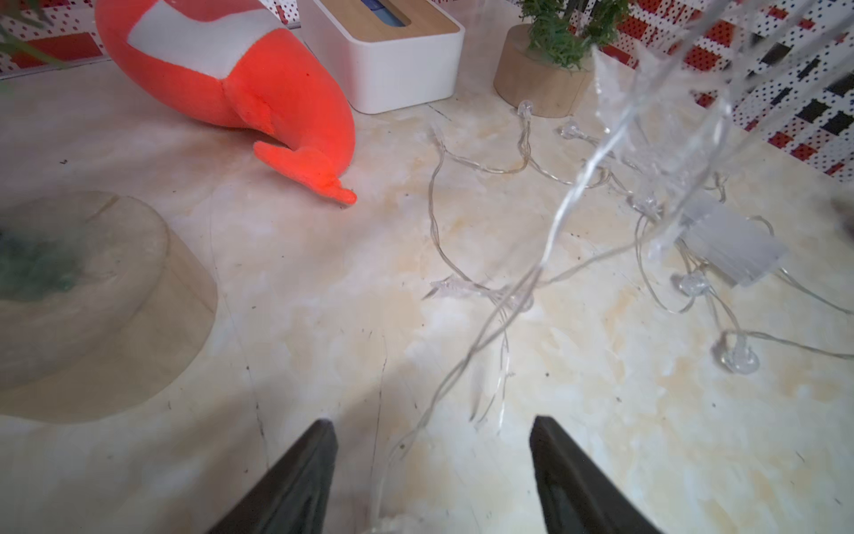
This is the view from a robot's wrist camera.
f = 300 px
distance gripper fingertips→the tan pot near (x=529, y=78)?
34.7 cm
In this picture, how far from the camera is the orange plush toy?
20.0 cm
by how far is the orange plush toy above or below the gripper axis in the wrist cam image
11.3 cm up
Does the end effector have to travel left to line up with the orange plush toy? Return a boolean.
true
